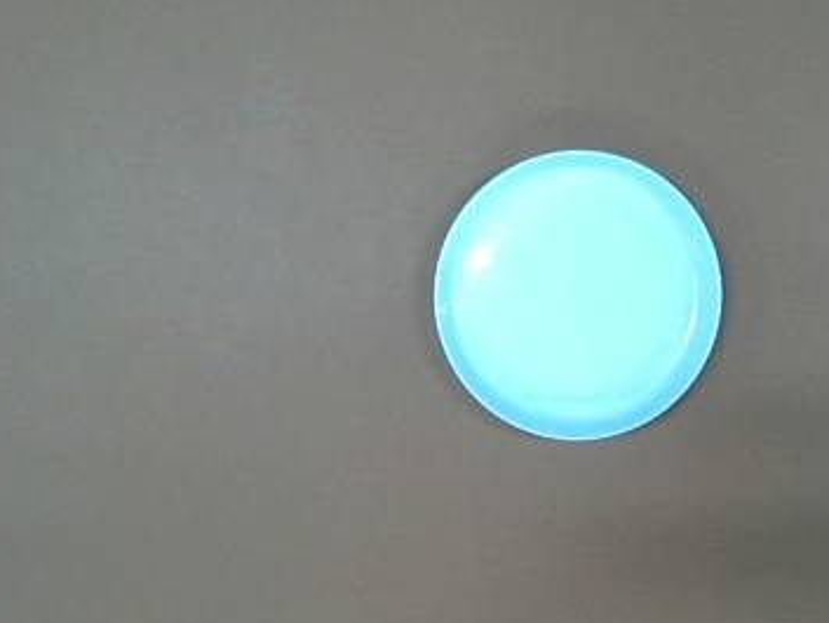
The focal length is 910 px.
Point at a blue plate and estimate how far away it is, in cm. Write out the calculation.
Position in the image: (576, 283)
Edges: (476, 397), (680, 192)
Apparent size = √((680 - 476)² + (397 - 192)²) = 289 px
Real size ≈ 18.6 cm
Distance = focal length × real size / apparent size = 910 × 18.6 / 289 = 58.6 cm
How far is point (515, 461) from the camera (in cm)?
62.0
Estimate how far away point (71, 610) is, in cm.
63.5
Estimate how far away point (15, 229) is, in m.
0.602
